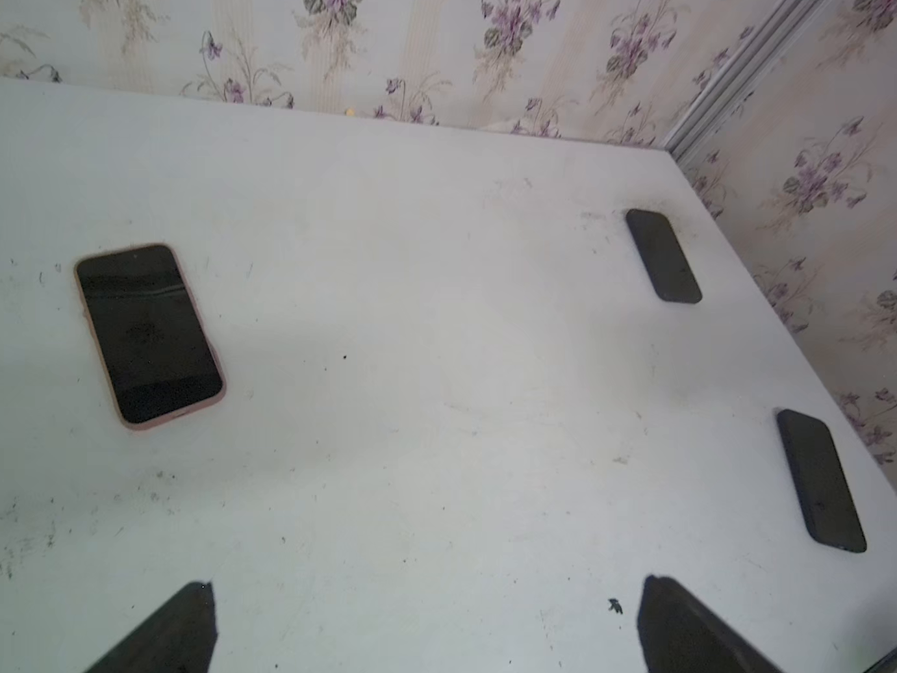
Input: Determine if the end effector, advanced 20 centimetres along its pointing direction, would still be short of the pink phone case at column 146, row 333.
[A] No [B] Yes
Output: [B]
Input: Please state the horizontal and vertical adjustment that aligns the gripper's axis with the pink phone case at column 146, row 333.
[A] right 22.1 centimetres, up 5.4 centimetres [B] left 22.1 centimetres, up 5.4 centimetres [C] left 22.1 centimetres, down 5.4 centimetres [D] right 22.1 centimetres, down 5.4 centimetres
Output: [C]
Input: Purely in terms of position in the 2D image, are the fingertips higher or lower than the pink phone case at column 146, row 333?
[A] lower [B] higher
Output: [A]
